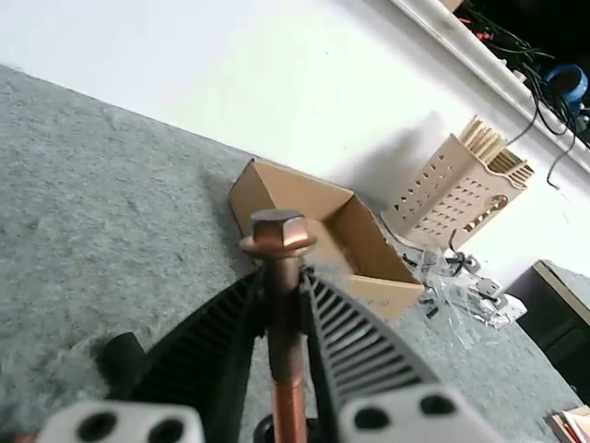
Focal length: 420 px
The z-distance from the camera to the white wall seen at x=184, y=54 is 43 cm.
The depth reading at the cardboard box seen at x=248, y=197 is 39 cm.
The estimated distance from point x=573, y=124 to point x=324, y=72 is 61 cm.
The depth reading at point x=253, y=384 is 26 cm.
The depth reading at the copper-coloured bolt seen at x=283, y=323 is 13 cm.
